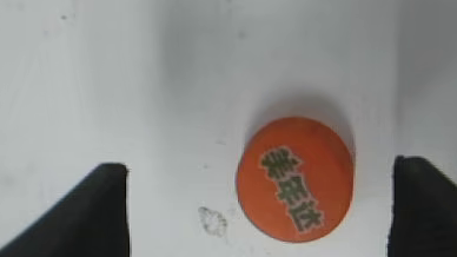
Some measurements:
What's the straight-line gap from fingertip to the orange cap? Reply in plain English.
2 cm in a straight line.

